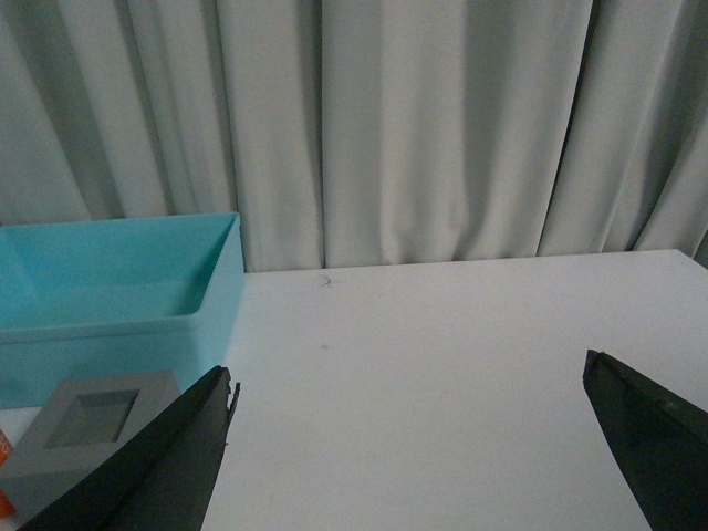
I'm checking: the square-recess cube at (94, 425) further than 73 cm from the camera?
No
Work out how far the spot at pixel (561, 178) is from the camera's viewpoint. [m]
Looks like 0.604 m.
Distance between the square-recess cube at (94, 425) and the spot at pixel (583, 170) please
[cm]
approx 62.4 cm
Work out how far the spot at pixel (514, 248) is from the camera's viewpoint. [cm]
The spot at pixel (514, 248) sits about 66.9 cm away.
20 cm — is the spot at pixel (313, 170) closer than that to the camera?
No
